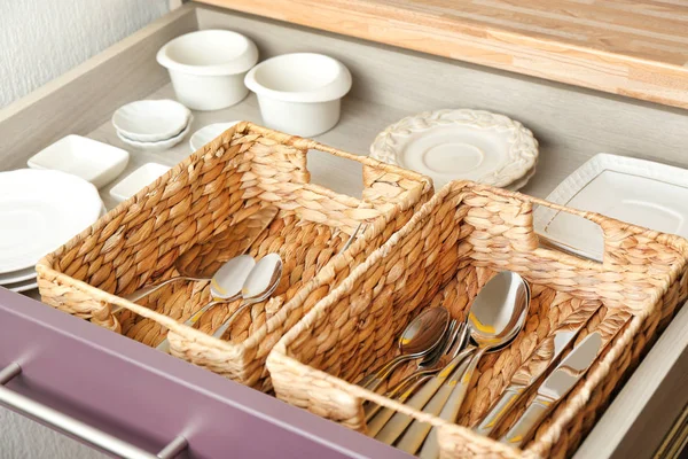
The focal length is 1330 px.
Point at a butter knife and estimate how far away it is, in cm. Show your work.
Position in the image: (536, 366)
Edges: (478, 433), (595, 302)
Span in pixels = sqrt((595 - 478)**2 + (433 - 302)**2) = 176 px
Real span ~ 13.3 cm
Distance from the camera = focal length * real span / span in pixels = 1330 * 13.3 / 176 = 100.5 cm
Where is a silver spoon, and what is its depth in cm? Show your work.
Position in the image: (448, 370)
Edges: (391, 443), (503, 275)
Span in pixels = sqrt((503 - 391)**2 + (443 - 275)**2) = 202 px
Real span ~ 14.7 cm
Distance from the camera = focal length * real span / span in pixels = 1330 * 14.7 / 202 = 96.8 cm
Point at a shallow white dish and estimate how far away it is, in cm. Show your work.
Position in the image: (460, 147)
Edges: (374, 141), (537, 153)
Span in pixels = sqrt((537 - 374)**2 + (153 - 141)**2) = 163 px
Real span ~ 15.4 cm
Distance from the camera = focal length * real span / span in pixels = 1330 * 15.4 / 163 = 125.7 cm
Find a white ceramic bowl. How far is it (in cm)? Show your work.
Position in the image: (299, 92)
Edges: (249, 88), (345, 93)
Span in pixels = sqrt((345 - 249)**2 + (93 - 88)**2) = 96 px
Real span ~ 9.4 cm
Distance from the camera = focal length * real span / span in pixels = 1330 * 9.4 / 96 = 130.2 cm
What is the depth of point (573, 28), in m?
1.213
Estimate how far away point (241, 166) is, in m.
1.165
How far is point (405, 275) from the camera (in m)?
1.034
